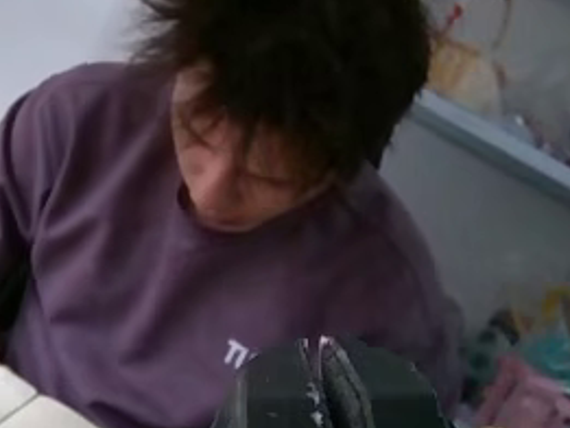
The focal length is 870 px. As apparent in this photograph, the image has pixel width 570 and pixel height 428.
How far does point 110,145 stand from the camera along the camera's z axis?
0.853 m

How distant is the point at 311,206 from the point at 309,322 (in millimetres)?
110

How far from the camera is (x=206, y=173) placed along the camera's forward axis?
72.7cm

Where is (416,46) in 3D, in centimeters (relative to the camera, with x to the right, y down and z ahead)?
(9.9, -12.7, 68.9)

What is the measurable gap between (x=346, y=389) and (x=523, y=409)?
1.552 meters

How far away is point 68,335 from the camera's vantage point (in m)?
0.891

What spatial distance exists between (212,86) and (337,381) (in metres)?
0.600

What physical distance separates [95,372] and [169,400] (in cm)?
8.9

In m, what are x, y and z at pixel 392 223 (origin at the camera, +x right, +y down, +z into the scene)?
(0.103, 0.011, 0.856)

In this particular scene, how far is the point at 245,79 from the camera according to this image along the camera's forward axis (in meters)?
0.650

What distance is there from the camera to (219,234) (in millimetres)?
825

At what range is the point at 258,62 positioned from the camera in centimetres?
64.7

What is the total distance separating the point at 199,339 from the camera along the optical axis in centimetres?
84.3

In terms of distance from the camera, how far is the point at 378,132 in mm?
697

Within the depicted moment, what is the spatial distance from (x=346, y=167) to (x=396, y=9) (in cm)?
12.4

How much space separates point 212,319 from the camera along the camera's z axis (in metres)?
0.839

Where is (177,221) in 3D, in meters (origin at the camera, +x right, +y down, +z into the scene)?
(-0.104, 0.008, 0.833)

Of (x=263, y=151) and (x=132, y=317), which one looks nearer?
(x=263, y=151)

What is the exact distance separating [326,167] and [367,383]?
2.049ft
